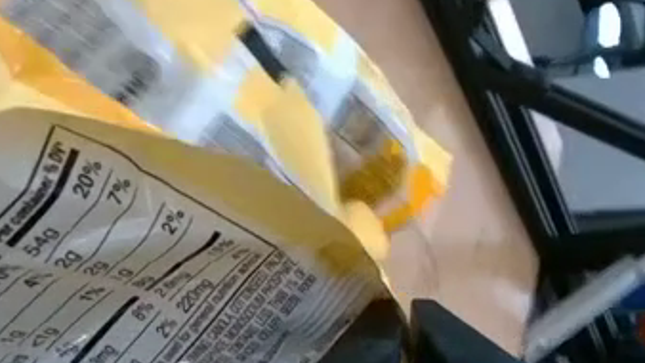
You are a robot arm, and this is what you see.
What about the yellow packet @ x=394, y=165, within 10 centimetres of the jaw tips?
a: Yes
b: No
Answer: a: Yes
